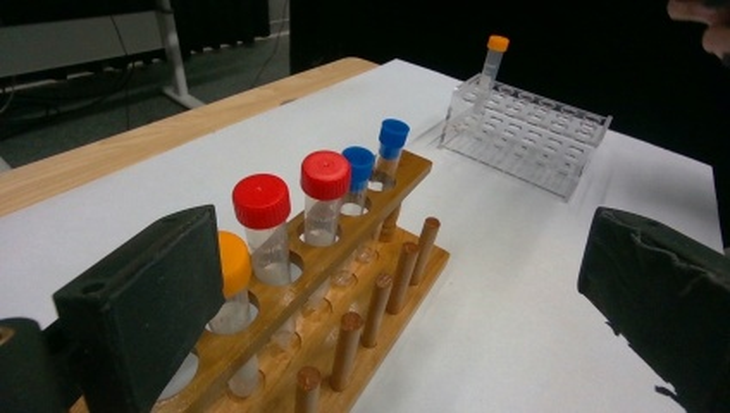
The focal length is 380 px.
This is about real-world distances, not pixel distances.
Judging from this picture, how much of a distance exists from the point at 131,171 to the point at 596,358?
0.410 m

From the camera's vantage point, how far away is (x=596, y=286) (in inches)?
3.22

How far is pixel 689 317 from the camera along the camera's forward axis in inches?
2.42

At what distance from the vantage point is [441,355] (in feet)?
0.787

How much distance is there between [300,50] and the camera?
5.057 ft

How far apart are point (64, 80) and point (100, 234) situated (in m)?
2.066

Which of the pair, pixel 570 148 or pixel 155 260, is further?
pixel 570 148

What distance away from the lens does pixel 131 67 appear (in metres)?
1.980

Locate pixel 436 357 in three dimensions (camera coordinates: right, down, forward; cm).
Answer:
(4.6, 9.6, 23.9)

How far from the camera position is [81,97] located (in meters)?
1.686

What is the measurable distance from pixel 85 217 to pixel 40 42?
1485mm

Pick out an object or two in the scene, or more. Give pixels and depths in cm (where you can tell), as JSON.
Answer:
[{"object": "wooden test-tube rack", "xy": [345, 284], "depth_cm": 25.5}, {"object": "clear plastic rack", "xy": [525, 133]}]

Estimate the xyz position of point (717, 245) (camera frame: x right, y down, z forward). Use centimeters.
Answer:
(34.4, 3.7, 36.3)

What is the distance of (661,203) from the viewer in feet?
1.344

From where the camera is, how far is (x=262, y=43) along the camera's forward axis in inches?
99.81

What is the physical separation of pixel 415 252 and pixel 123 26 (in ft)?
5.759

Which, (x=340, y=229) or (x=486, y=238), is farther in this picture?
(x=486, y=238)

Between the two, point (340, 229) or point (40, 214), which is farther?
point (40, 214)
